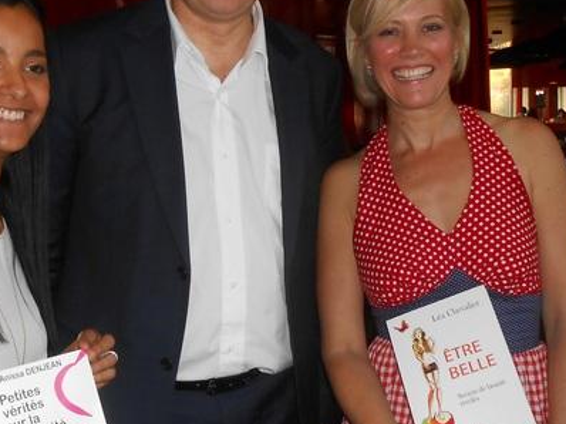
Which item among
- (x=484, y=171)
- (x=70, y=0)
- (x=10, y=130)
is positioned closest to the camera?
(x=10, y=130)

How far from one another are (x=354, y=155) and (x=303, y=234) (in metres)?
0.22

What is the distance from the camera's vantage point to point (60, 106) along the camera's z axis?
68.1 inches

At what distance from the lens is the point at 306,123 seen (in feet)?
6.46

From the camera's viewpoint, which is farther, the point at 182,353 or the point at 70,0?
the point at 70,0

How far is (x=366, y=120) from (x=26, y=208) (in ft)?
3.25

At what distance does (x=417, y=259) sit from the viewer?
1.69 metres

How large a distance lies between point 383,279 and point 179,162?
0.49 metres

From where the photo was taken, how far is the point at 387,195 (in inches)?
69.3

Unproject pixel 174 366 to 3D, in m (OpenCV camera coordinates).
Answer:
(-0.23, 0.33, 1.73)

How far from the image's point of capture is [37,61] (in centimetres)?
144

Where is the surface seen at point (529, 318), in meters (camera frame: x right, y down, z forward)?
(0.50, 0.21, 1.73)

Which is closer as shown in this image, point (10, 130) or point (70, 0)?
point (10, 130)

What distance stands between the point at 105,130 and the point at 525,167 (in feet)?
2.92

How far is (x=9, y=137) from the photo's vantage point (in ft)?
4.57

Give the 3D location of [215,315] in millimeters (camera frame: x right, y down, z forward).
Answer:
(-151, 228, 1810)

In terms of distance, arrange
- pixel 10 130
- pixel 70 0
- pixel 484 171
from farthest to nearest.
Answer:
pixel 70 0
pixel 484 171
pixel 10 130

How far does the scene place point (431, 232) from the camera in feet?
5.58

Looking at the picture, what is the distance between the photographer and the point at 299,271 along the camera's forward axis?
1916mm

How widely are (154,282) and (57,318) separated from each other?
256 millimetres

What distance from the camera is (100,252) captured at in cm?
175

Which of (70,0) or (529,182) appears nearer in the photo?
(529,182)

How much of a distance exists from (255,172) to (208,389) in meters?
0.50
